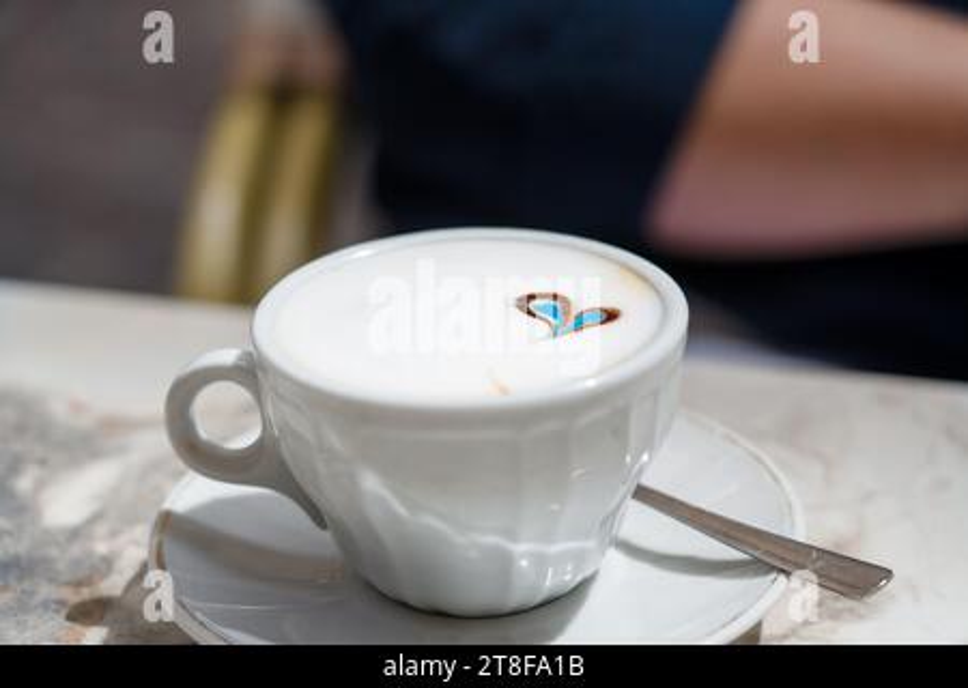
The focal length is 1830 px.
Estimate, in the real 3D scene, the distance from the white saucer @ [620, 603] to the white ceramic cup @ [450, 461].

Approx. 0.06 m.

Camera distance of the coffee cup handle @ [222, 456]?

Approx. 0.43 m.

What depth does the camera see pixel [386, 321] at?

Approx. 0.41 m.

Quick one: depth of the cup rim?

Approx. 0.37 m.

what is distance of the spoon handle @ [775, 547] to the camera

Approx. 0.42 m.

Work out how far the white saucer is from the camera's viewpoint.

Approx. 0.41 m.

